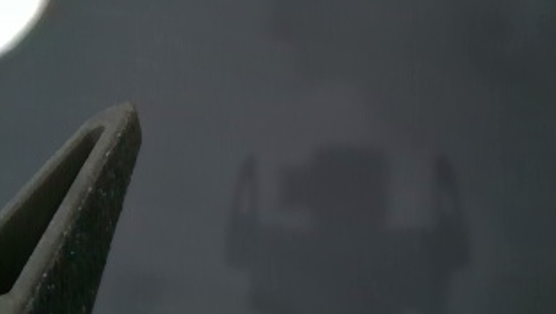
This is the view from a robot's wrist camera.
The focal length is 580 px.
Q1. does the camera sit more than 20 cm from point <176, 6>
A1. Yes.

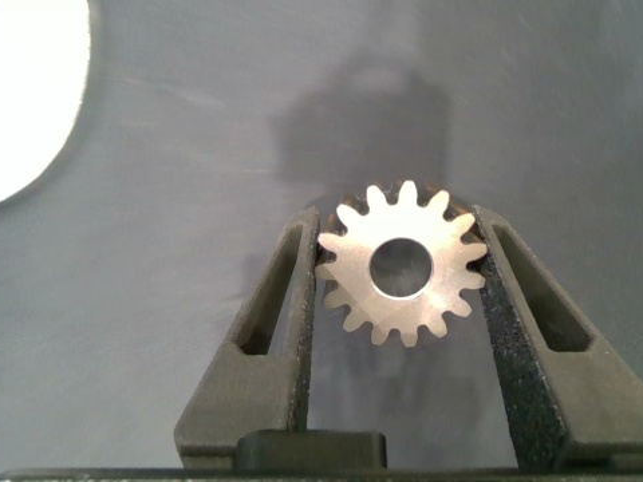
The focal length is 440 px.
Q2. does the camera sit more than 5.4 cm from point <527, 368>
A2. Yes.

